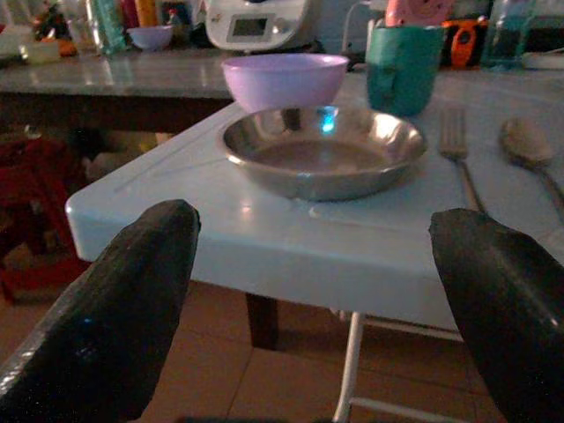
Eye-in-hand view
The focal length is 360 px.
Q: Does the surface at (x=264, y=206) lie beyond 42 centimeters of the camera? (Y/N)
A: N
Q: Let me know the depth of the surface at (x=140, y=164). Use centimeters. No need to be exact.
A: around 31 centimeters
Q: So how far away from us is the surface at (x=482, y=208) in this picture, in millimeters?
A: around 219 millimeters
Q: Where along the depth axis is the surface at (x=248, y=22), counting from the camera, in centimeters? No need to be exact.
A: around 91 centimeters
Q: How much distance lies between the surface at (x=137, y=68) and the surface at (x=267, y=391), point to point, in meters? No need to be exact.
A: around 0.83 meters
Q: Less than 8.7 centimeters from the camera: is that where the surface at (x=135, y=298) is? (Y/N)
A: Y
